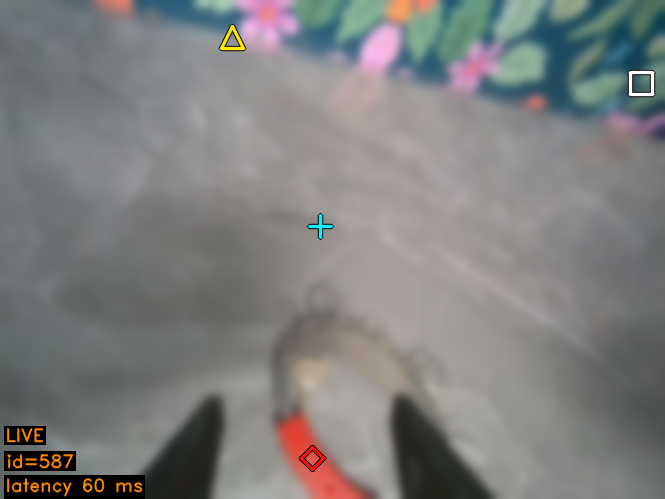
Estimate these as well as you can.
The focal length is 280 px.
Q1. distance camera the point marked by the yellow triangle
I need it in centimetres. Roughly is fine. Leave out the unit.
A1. 25

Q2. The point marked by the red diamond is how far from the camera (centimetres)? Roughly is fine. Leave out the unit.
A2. 15

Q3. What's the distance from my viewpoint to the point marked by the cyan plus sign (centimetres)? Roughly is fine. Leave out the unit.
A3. 21

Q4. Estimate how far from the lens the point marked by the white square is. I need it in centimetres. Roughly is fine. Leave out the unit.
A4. 42

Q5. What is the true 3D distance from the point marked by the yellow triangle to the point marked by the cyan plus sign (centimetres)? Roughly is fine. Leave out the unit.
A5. 19

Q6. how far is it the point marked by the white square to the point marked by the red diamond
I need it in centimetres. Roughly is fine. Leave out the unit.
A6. 59

